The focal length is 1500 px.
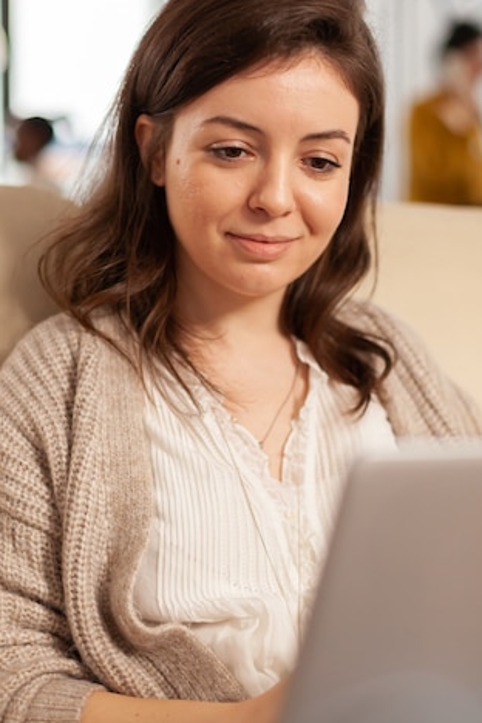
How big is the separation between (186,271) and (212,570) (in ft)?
1.02

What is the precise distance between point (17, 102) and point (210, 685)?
6.89m

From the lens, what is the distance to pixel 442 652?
0.77 meters

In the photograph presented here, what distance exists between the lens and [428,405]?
1.47 m

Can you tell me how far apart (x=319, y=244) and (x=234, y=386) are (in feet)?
0.51

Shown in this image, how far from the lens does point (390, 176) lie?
753 centimetres

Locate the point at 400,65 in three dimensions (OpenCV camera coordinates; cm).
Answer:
(79, -145, 735)

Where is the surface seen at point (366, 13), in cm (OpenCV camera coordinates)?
(12, -33, 143)

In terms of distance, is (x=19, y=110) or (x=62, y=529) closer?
(x=62, y=529)

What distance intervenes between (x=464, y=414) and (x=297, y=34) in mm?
435

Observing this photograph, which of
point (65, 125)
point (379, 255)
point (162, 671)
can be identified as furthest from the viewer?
point (65, 125)

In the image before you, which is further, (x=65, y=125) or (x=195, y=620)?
(x=65, y=125)

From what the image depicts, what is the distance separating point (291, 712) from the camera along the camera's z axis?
0.72 m

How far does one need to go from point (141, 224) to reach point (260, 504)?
0.30m

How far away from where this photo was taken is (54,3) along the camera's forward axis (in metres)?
7.88

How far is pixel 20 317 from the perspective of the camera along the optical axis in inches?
55.3

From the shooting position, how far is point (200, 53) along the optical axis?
1.29m

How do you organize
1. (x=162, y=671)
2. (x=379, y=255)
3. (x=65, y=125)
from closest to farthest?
(x=162, y=671), (x=379, y=255), (x=65, y=125)

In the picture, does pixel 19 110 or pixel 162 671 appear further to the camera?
pixel 19 110

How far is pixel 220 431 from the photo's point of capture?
52.2 inches

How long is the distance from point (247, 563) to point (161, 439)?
0.13 metres

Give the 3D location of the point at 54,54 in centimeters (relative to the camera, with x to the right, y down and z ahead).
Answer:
(-98, -162, 791)

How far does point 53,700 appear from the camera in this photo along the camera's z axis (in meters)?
1.11
